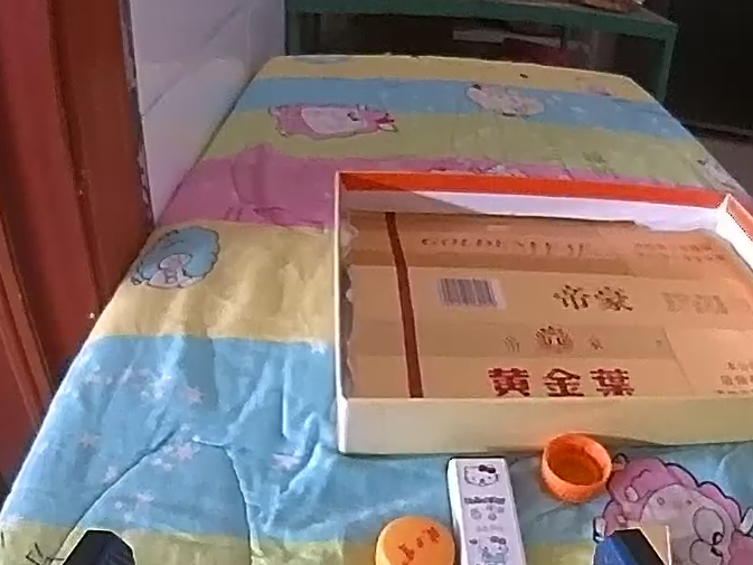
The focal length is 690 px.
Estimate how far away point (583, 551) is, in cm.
26.1
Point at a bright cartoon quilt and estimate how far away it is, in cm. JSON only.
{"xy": [204, 438], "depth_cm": 30.4}
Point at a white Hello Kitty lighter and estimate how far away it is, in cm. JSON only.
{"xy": [491, 546], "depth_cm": 25.2}
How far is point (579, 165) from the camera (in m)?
0.573
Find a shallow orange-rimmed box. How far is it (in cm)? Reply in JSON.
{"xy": [618, 421], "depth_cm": 29.3}
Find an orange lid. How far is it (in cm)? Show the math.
Location: (416, 552)
Edge pixels: (373, 557), (455, 557)
Span in pixels = 455 − 373 = 82 px
Real span ≈ 3.1 cm
Depth = focal length × real span / span in pixels = 690 × 3.1 / 82 = 26.1 cm
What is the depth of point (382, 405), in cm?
27.9
